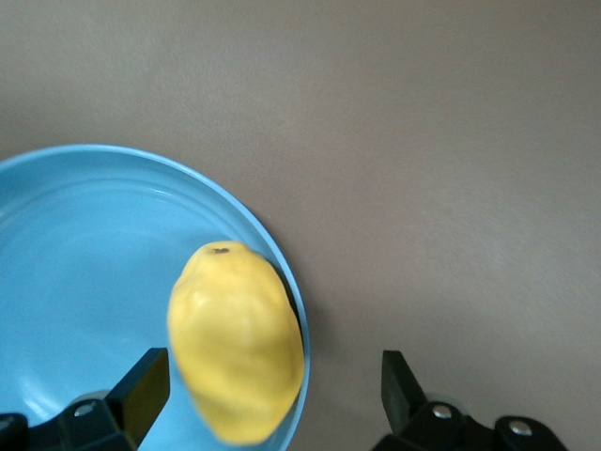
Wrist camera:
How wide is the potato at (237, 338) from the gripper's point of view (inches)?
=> 2.1 inches
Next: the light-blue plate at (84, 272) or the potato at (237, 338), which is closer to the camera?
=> the potato
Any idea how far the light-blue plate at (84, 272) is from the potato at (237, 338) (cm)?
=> 10.1 centimeters
